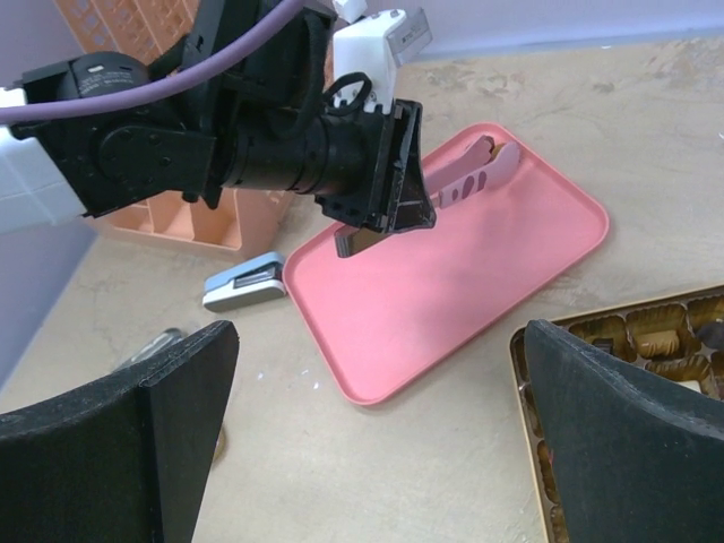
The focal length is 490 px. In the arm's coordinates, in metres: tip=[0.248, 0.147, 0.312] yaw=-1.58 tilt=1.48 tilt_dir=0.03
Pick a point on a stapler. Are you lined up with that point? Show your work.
Stapler: pixel (247, 285)
Spot straight below the gripper: (521, 492)
Offset right in the image ≈ -0.271 m
Offset up in the image ≈ 0.233 m
Image right, in the arm's axes = (cos(yaw), sin(yaw)) = (cos(-1.58), sin(-1.58)) = (-0.009, -1.000)
Image up, in the arm's axes = (-sin(yaw), cos(yaw)) = (1.000, -0.009)
Move = offset right * image right + offset up * image up = -0.271 * (-0.009, -1.000) + 0.233 * (1.000, -0.009) = (0.235, 0.269) m
New position = tip + move = (0.248, 0.147) + (0.235, 0.269) = (0.483, 0.416) m
Distance to move = sqrt(0.235^2 + 0.269^2) = 0.357 m
Lined up (within 0.02 m)? 0.357 >= 0.02, so no
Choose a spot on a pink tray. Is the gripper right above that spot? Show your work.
Pink tray: pixel (397, 304)
Spot straight below the gripper: (521, 492)
Offset right in the image ≈ -0.098 m
Offset up in the image ≈ 0.186 m
Image right, in the arm's axes = (cos(yaw), sin(yaw)) = (cos(-1.58), sin(-1.58)) = (-0.009, -1.000)
Image up, in the arm's axes = (-sin(yaw), cos(yaw)) = (1.000, -0.009)
Move = offset right * image right + offset up * image up = -0.098 * (-0.009, -1.000) + 0.186 * (1.000, -0.009) = (0.187, 0.096) m
New position = tip + move = (0.248, 0.147) + (0.187, 0.096) = (0.435, 0.243) m
Distance to move = sqrt(0.187^2 + 0.096^2) = 0.210 m
Lined up (within 0.02 m)? 0.210 >= 0.02, so no
